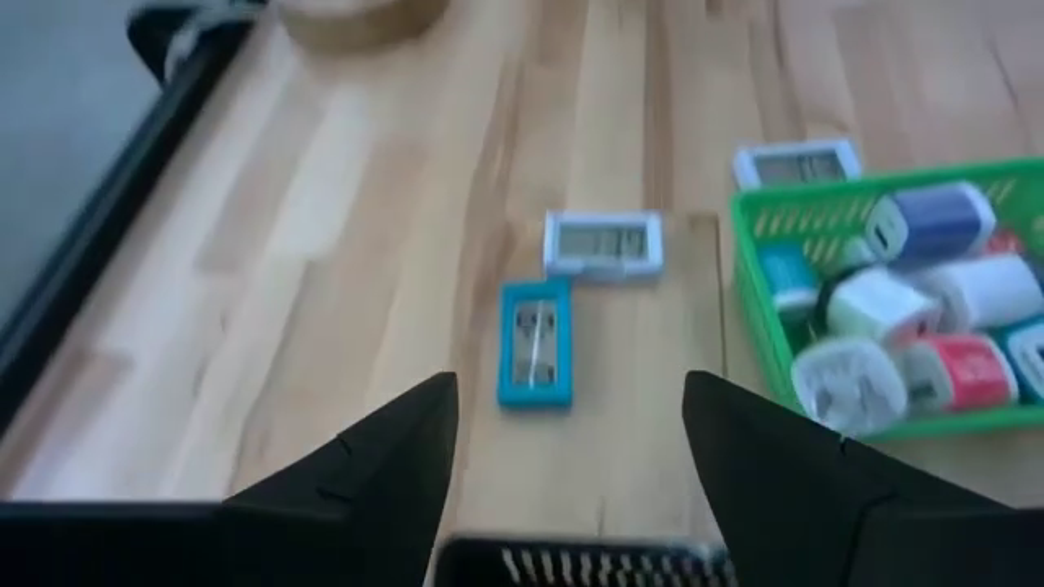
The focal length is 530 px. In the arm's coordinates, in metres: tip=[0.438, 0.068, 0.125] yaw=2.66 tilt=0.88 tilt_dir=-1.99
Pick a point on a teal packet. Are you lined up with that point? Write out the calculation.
Teal packet: at (535, 341)
Going straight down, the gripper lands at: (579, 500)
Offset right in the image ≈ -0.016 m
Offset up in the image ≈ 0.070 m
Image right, in the arm's axes = (cos(yaw), sin(yaw)) = (cos(2.66), sin(2.66)) = (-0.886, 0.463)
Image up, in the arm's axes = (-sin(yaw), cos(yaw)) = (-0.463, -0.886)
Move = offset right × image right + offset up × image up = -0.016 × (-0.886, 0.463) + 0.070 × (-0.463, -0.886) = (-0.018, -0.069) m
Target = tip + move = (0.438, 0.068) + (-0.018, -0.069) = (0.420, -0.001) m
Distance to move = √((-0.018)² + (-0.069)²) = 0.071 m
Lined up (within 0.02 m)? 0.071 ≥ 0.02, so no
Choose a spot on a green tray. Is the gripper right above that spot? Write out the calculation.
Green tray: at (754, 294)
Going straight down, the gripper lands at: (579, 500)
Offset right in the image ≈ 0.078 m
Offset up in the image ≈ 0.073 m
Image right, in the arm's axes = (cos(yaw), sin(yaw)) = (cos(2.66), sin(2.66)) = (-0.886, 0.463)
Image up, in the arm's axes = (-sin(yaw), cos(yaw)) = (-0.463, -0.886)
Move = offset right × image right + offset up × image up = 0.078 × (-0.886, 0.463) + 0.073 × (-0.463, -0.886) = (-0.103, -0.029) m
Target = tip + move = (0.438, 0.068) + (-0.103, -0.029) = (0.335, 0.039) m
Distance to move = √((-0.103)² + (-0.029)²) = 0.107 m
Lined up (within 0.02 m)? 0.107 ≥ 0.02, so no
